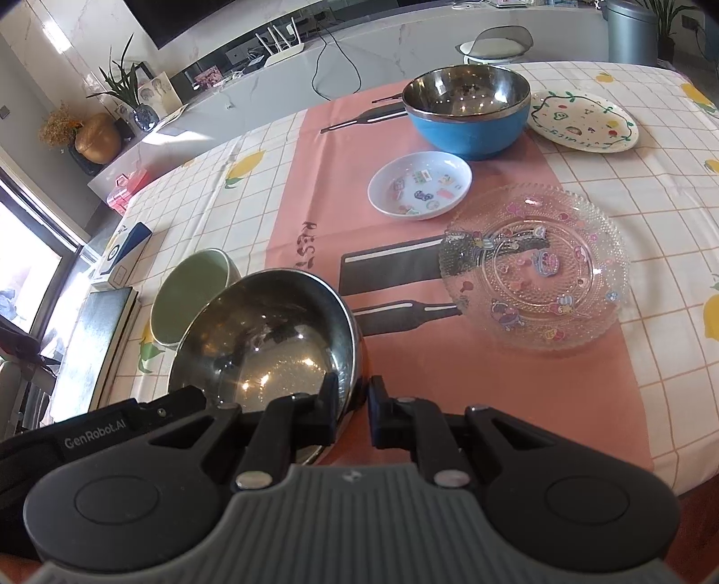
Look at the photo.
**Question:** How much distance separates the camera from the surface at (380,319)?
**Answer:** about 0.247 m

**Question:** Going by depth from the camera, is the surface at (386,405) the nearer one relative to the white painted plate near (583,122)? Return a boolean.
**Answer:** true

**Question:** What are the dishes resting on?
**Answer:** A table with a patterned tablecloth

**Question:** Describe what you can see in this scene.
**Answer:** A black robot gripper is holding a shiny metal bowl over a table covered with a pink and white cloth that has printed cutlery and lemons. Plates, a blue bowl with a metallic inside and a pale green cup are also on the table. Behind it is a long pale counter with plants, a white router and other items.

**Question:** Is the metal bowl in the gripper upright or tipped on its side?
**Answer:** Tipped on its side

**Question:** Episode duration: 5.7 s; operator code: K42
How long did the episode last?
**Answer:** The episode lasted 5.7 s.

